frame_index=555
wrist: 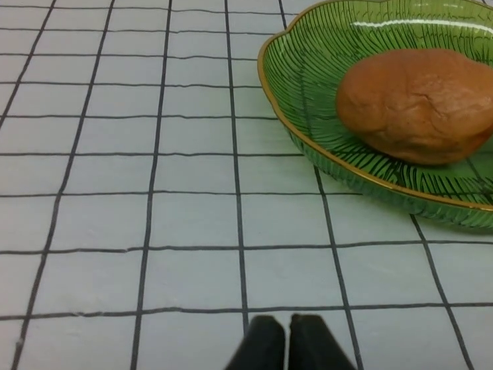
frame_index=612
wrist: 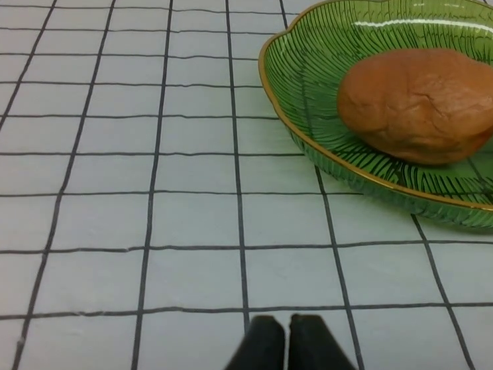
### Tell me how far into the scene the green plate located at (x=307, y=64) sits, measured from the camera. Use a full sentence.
The green plate located at (x=307, y=64) is at a depth of 42.5 cm.

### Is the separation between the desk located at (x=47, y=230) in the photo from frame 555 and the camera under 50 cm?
Yes.

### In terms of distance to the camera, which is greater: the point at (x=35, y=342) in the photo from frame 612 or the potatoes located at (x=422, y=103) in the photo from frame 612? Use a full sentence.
Measured from the camera, the farther of the point at (x=35, y=342) in the photo from frame 612 and the potatoes located at (x=422, y=103) in the photo from frame 612 is the potatoes located at (x=422, y=103) in the photo from frame 612.

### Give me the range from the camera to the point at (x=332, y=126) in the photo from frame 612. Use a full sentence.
In camera coordinates, the point at (x=332, y=126) in the photo from frame 612 has a depth of 38.8 cm.

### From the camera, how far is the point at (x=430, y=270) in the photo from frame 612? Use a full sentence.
Looking through the camera, the point at (x=430, y=270) in the photo from frame 612 is about 29.5 cm away.

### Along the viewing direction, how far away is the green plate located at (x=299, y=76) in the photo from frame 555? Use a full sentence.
Relative to the camera, the green plate located at (x=299, y=76) in the photo from frame 555 sits at a depth of 41.8 cm.

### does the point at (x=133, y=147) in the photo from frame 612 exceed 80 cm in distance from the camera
No.

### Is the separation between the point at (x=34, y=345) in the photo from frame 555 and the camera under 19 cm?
No.

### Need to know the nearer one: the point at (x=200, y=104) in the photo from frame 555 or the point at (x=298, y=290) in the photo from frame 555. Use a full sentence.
For the point at (x=200, y=104) in the photo from frame 555 versus the point at (x=298, y=290) in the photo from frame 555, closer to the camera is the point at (x=298, y=290) in the photo from frame 555.

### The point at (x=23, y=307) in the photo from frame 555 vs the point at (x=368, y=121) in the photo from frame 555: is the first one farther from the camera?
No.

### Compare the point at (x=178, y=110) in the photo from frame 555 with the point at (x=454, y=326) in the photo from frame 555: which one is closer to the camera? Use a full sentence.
Comparing the point at (x=178, y=110) in the photo from frame 555 and the point at (x=454, y=326) in the photo from frame 555, the smaller distance from the camera belongs to the point at (x=454, y=326) in the photo from frame 555.

